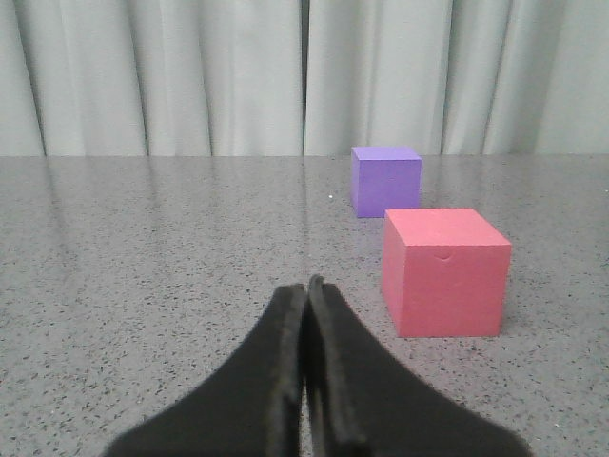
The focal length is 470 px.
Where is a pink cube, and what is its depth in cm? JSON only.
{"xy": [444, 256], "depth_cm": 26.3}
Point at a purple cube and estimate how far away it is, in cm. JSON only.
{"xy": [385, 173], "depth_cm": 45.3}
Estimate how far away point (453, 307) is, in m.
0.274
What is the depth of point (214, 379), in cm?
7.4
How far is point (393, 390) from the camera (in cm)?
7.1
